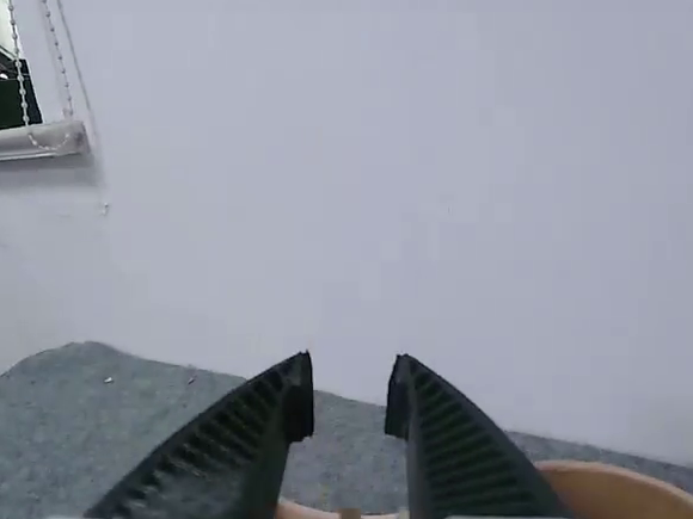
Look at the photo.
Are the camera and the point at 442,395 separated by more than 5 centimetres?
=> Yep.
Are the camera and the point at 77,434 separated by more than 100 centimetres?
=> Nope.
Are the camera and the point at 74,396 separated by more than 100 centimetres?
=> Nope.
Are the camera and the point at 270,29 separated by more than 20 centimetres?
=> Yep.
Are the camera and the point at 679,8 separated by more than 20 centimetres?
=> Yep.
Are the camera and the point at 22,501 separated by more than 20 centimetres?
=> Yep.
